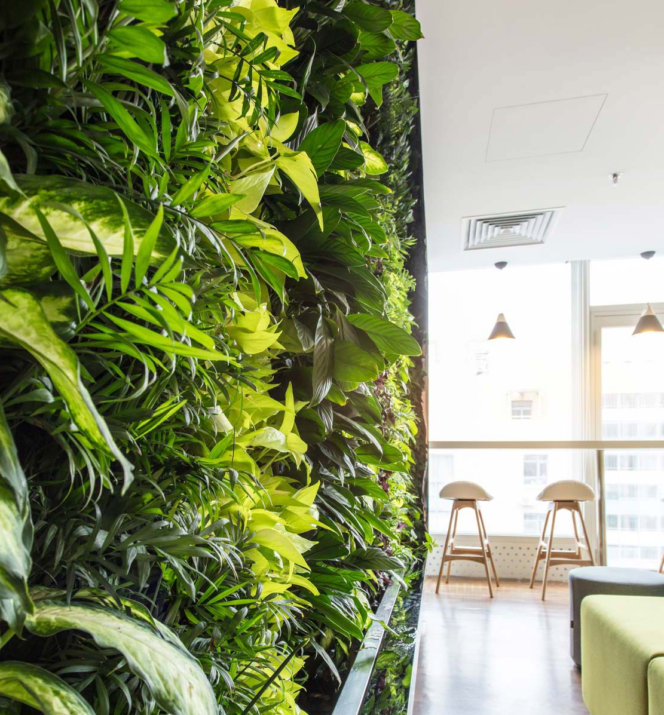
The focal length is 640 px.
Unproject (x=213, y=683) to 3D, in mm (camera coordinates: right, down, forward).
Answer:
(-78, 215, 414)

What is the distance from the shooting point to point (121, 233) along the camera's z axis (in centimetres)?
24

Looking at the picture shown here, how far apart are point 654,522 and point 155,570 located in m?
6.86

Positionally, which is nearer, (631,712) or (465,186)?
(631,712)

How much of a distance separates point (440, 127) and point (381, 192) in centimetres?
297

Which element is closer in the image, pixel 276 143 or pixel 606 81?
pixel 276 143

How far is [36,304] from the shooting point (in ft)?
0.71

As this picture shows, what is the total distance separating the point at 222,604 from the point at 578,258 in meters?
6.10

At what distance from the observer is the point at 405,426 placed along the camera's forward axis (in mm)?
2093

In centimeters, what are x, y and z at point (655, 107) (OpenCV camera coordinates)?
(165, -128, 330)

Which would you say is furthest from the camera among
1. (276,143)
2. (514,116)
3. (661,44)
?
(514,116)

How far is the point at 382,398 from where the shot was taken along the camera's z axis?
1536 millimetres

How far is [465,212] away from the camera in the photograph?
15.5ft

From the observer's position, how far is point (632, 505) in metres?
6.30

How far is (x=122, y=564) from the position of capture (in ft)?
1.13

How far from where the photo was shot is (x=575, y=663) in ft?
10.8

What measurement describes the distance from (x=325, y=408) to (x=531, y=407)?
6.22 m

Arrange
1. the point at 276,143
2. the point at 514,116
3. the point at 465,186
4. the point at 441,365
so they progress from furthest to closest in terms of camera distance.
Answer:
the point at 441,365, the point at 465,186, the point at 514,116, the point at 276,143

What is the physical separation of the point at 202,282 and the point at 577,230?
17.3 feet

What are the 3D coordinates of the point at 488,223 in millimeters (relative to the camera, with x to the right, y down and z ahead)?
(1200, -1031, 4925)

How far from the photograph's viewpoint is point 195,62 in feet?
1.26

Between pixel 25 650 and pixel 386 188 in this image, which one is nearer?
pixel 25 650

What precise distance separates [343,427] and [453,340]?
617 cm
